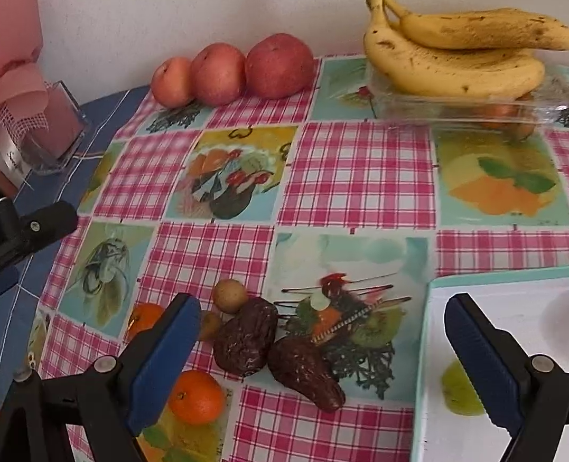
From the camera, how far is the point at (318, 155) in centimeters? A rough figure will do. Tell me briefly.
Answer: The depth is 28 cm.
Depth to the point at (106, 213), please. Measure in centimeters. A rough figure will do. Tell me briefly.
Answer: Around 34 cm.
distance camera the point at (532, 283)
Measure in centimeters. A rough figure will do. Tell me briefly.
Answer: 16 cm, roughly.
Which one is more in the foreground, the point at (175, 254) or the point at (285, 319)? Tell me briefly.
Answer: The nearer one is the point at (285, 319).
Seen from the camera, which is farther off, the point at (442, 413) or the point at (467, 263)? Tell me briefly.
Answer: the point at (467, 263)
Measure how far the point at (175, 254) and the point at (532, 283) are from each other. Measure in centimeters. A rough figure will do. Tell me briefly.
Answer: ~28 cm
